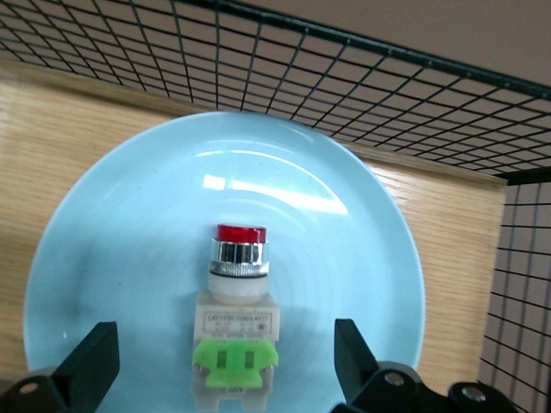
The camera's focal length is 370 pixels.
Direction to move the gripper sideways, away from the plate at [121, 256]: right.
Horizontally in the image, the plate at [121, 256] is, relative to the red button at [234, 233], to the left.
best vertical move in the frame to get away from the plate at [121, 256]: down
